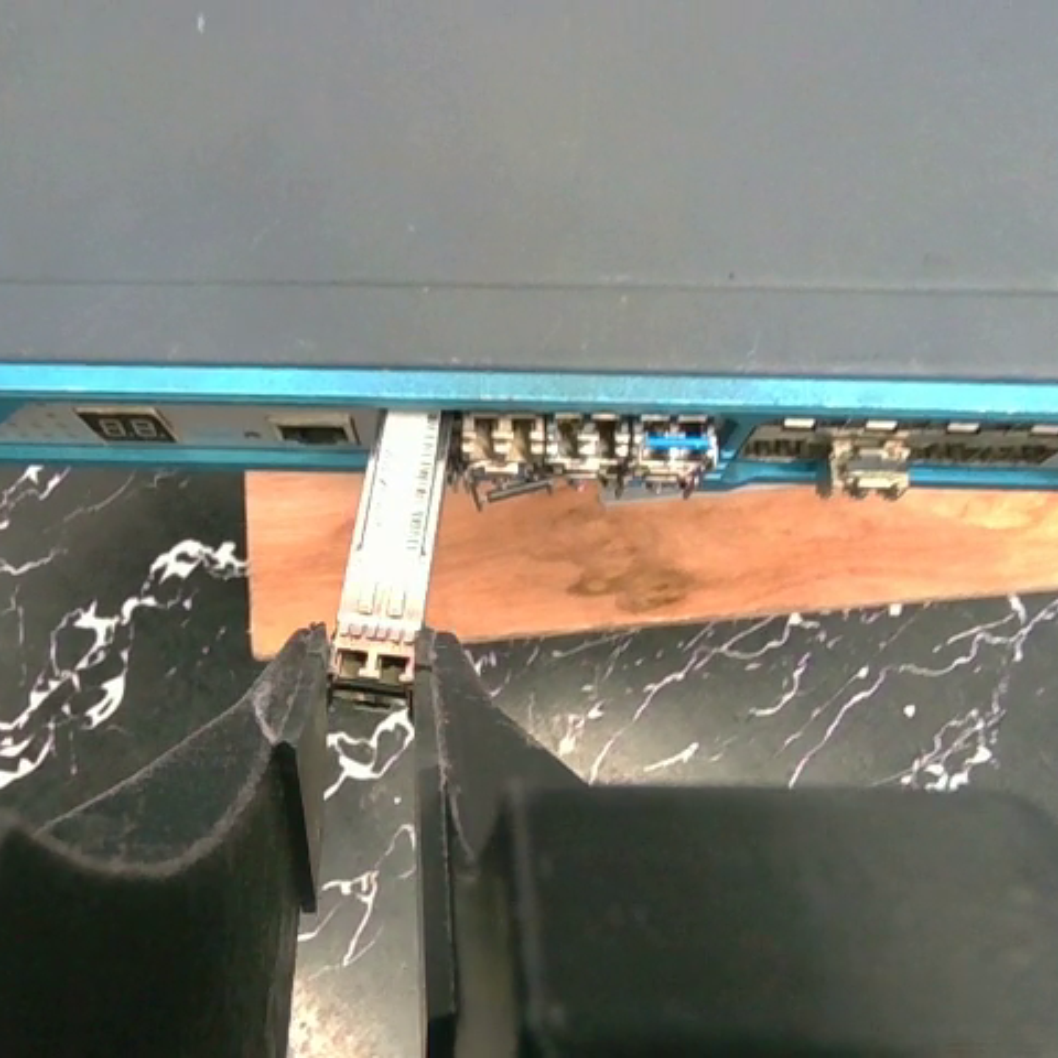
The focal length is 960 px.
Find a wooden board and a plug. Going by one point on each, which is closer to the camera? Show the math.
Wooden board: pixel (721, 552), depth ≈ 45.5 cm
Plug: pixel (395, 530), depth ≈ 14.7 cm
Compare the depths: 14.7 < 45.5
Closer to the camera: plug
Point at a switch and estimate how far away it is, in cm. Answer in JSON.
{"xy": [369, 177], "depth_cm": 16.6}
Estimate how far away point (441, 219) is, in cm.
16.3
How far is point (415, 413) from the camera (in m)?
0.159
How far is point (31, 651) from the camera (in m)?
0.461
